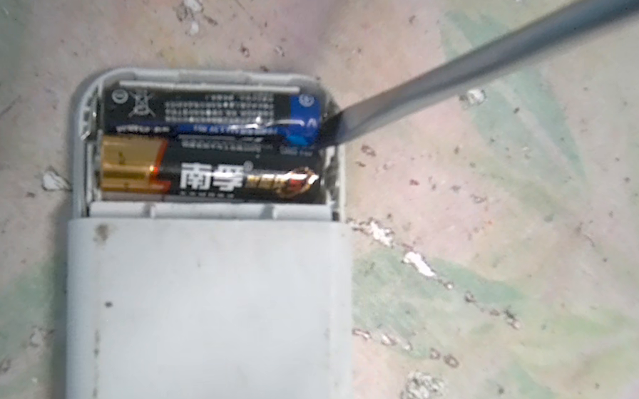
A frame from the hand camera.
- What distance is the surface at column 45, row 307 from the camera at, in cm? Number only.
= 8.7
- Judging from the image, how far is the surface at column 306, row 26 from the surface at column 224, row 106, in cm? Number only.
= 3.4
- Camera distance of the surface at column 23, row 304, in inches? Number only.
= 3.4
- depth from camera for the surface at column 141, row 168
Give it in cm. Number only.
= 8.5
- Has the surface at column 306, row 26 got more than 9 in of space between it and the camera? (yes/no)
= no
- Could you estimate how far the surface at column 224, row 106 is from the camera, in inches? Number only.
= 3.7
